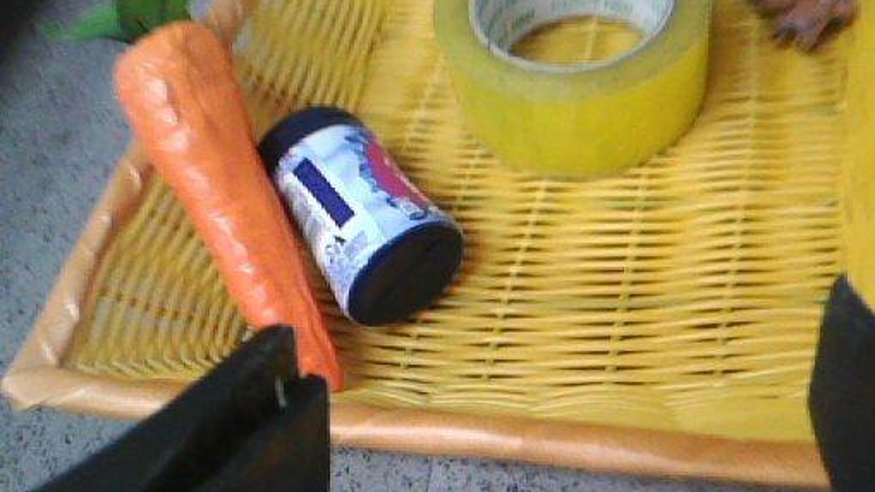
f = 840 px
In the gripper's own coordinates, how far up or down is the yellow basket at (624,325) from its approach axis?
down 91 mm
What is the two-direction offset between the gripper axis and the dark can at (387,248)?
left 55 mm / down 57 mm
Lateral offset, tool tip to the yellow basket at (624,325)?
right 24 mm
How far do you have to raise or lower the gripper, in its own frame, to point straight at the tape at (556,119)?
down 28 mm
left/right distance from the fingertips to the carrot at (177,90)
left 128 mm
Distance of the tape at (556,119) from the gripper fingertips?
197 mm
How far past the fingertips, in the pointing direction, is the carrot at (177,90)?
177 mm
